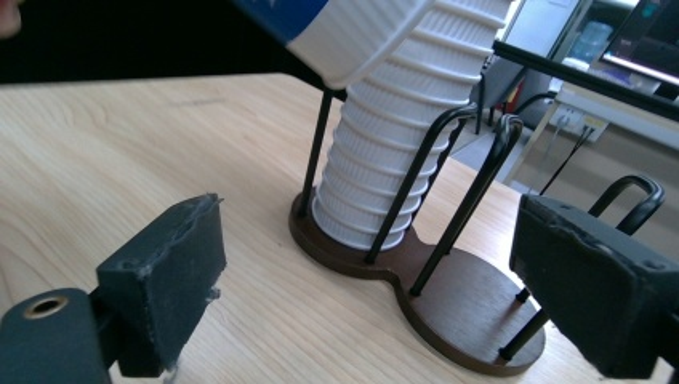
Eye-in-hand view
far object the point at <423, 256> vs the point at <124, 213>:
The point at <423, 256>.
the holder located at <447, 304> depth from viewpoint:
23.2 cm.
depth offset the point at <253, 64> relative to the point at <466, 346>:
122.5 cm.
